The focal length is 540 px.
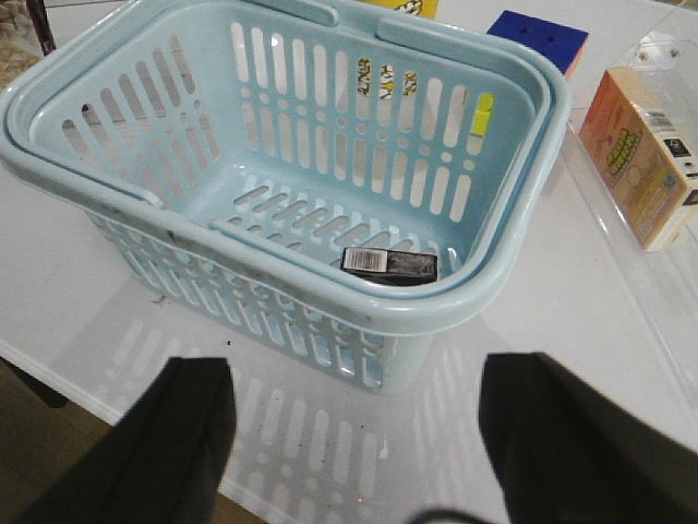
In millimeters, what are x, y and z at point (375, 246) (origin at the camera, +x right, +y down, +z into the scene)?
(27, -3, 480)

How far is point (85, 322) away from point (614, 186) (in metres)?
0.486

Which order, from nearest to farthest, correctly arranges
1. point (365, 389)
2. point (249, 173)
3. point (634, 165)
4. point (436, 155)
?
point (365, 389)
point (436, 155)
point (634, 165)
point (249, 173)

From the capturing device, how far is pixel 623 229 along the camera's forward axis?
0.499 metres

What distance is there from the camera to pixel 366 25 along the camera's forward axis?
387 mm

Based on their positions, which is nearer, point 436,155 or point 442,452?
point 442,452

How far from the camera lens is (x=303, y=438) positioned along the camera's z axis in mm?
389

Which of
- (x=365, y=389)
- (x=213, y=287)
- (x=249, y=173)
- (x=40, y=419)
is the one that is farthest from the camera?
(x=40, y=419)

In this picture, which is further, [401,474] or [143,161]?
[143,161]

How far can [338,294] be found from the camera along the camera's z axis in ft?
0.795

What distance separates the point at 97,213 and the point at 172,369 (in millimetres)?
219

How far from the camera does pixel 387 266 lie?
404 mm

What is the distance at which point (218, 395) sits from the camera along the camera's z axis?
0.328 ft

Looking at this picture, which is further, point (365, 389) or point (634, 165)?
point (634, 165)

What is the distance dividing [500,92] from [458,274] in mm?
174

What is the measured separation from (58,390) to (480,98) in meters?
0.383

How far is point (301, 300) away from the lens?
0.841ft

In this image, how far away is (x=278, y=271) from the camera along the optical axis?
0.251 metres

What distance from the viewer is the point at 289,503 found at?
14.31 inches

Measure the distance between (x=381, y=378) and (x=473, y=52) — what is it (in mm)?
227

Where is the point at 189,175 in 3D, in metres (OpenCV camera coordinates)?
(-0.146, -0.069, 0.503)

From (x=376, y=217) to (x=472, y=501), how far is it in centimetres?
24.7

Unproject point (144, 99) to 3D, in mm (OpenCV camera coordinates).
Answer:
(-154, -114, 414)
